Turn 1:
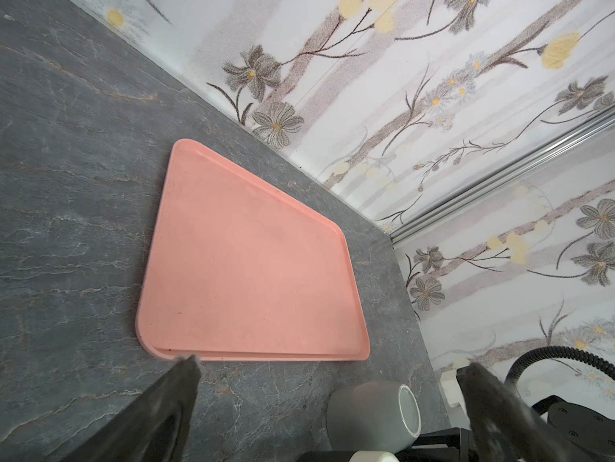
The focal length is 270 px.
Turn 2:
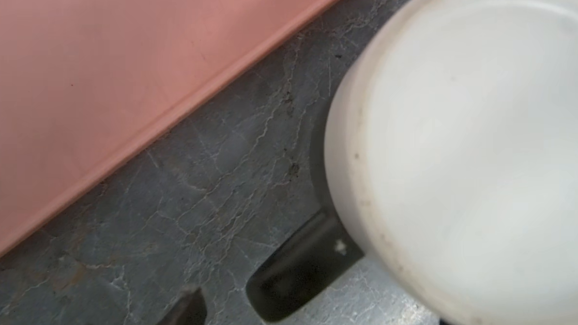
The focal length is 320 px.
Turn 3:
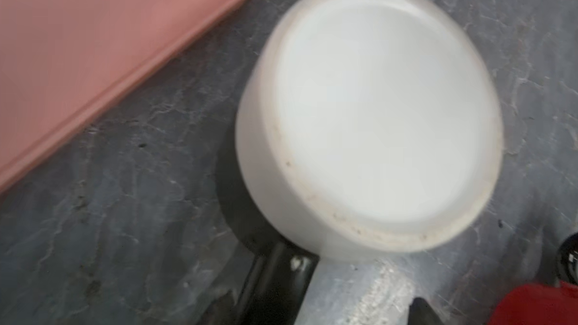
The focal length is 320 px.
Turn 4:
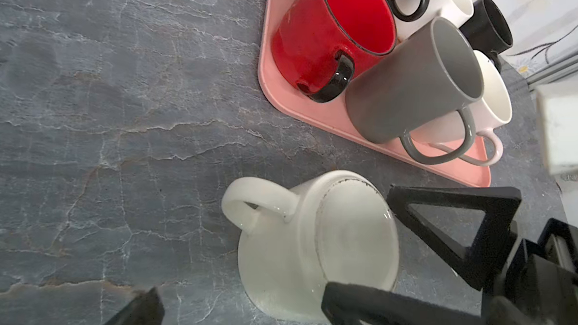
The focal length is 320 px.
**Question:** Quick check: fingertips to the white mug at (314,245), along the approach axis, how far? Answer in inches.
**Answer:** 2.6 inches

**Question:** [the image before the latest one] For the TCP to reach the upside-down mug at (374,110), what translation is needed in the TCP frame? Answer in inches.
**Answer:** Right by 0.6 inches, up by 2.1 inches, forward by 0.5 inches

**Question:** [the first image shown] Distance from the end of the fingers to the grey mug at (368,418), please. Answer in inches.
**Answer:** 11.6 inches

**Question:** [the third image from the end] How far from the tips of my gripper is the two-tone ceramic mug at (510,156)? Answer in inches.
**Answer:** 2.6 inches

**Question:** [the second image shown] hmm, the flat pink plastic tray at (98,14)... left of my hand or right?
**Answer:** Left

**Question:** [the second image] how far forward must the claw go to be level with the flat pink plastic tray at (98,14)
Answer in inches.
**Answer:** 4.4 inches

